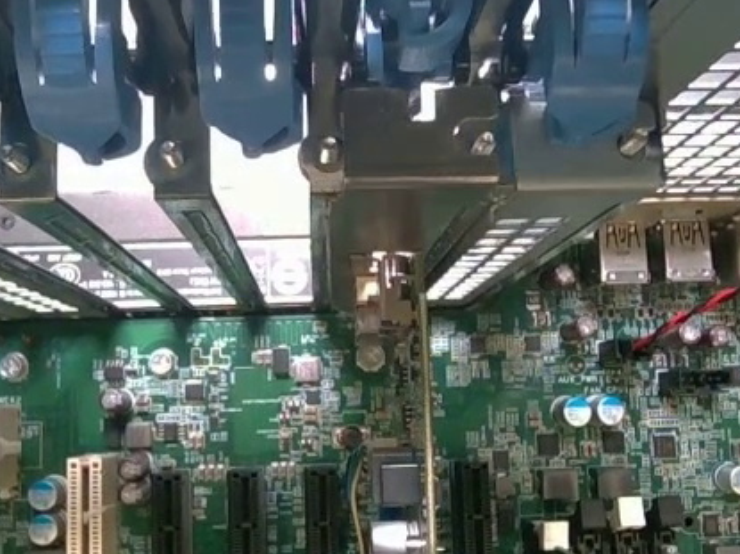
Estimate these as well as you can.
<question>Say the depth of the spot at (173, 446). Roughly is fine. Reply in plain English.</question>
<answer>The spot at (173, 446) sits 19 cm from the camera.</answer>
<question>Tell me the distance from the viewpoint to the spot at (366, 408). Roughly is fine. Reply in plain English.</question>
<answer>In this image, the depth of the spot at (366, 408) is roughly 19 cm.</answer>
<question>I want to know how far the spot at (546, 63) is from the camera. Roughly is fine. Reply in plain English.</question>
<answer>From where the picture was taken, the spot at (546, 63) is about 9 cm away.</answer>
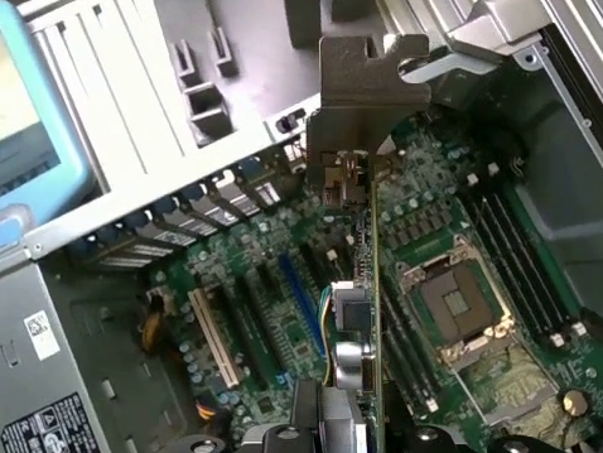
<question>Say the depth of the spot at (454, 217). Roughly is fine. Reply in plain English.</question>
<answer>The spot at (454, 217) sits 43 cm from the camera.</answer>
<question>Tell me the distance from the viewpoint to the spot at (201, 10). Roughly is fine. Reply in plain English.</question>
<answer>In this image, the depth of the spot at (201, 10) is roughly 48 cm.</answer>
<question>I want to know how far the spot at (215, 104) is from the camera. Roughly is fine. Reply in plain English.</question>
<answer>From where the picture was taken, the spot at (215, 104) is about 46 cm away.</answer>
